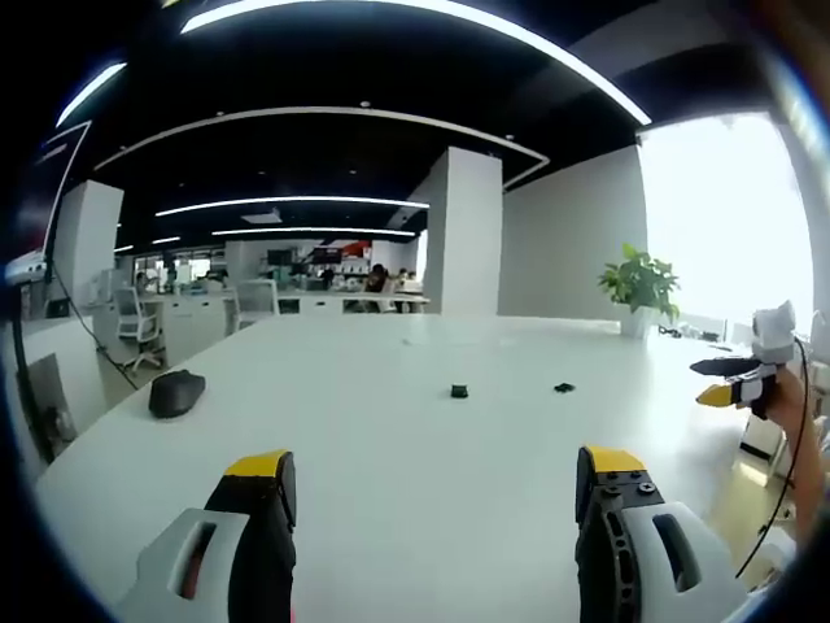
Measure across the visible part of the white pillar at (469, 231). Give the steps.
True size ~ 84.8 cm
Edges: (428, 231), (501, 231)
Size in pixels = 501 - 428 = 73 px
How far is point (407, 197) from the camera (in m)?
4.327
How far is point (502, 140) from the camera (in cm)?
249.2
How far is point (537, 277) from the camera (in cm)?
330.2
